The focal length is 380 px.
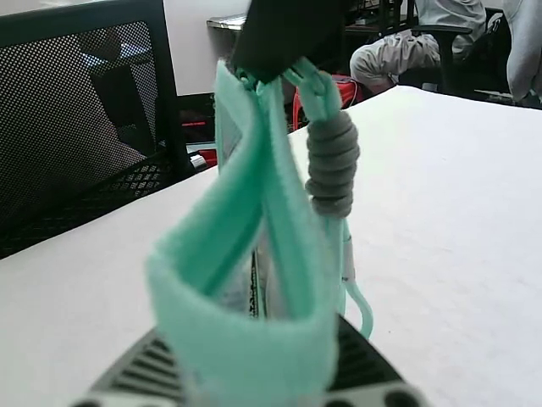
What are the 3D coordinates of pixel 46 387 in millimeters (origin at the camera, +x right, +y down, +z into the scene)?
(-156, 125, 266)

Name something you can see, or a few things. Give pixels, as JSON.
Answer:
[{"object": "pouch", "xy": [254, 280]}]

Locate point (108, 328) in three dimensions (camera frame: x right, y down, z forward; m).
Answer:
(-0.125, 0.094, 0.298)

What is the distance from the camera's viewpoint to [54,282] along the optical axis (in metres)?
0.359

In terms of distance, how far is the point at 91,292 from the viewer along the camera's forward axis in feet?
1.109

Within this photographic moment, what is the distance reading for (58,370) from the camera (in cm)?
27.6

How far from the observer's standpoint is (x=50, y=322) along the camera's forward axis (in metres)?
0.318

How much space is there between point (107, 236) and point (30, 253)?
8.6cm

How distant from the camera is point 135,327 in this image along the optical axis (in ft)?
0.960

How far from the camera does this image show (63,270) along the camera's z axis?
0.373 m

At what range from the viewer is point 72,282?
1.161ft

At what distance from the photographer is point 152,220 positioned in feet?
1.346

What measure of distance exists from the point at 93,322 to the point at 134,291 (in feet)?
0.125

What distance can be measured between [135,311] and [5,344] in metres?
0.110

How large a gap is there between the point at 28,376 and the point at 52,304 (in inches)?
2.76
